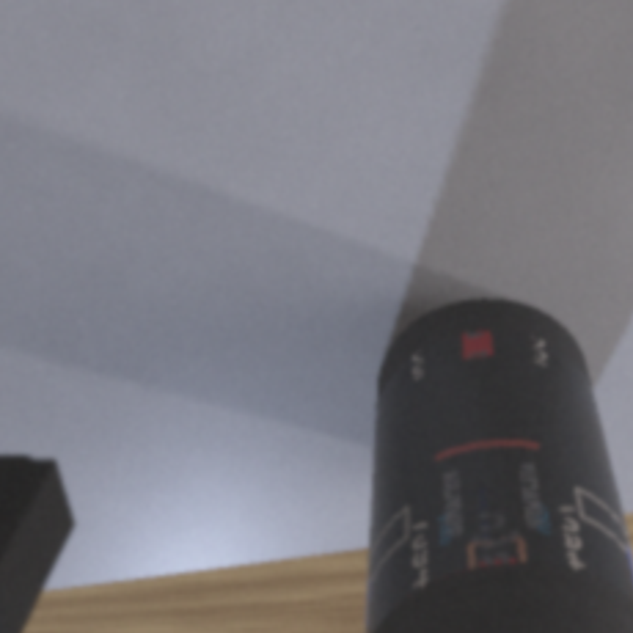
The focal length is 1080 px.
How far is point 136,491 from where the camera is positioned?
0.30m

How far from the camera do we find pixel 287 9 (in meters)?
0.23

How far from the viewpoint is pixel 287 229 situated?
0.849 ft

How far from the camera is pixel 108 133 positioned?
9.80 inches

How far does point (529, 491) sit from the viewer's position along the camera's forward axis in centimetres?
20.6

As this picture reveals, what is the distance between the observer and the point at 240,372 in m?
0.28

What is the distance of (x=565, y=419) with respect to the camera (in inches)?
9.04
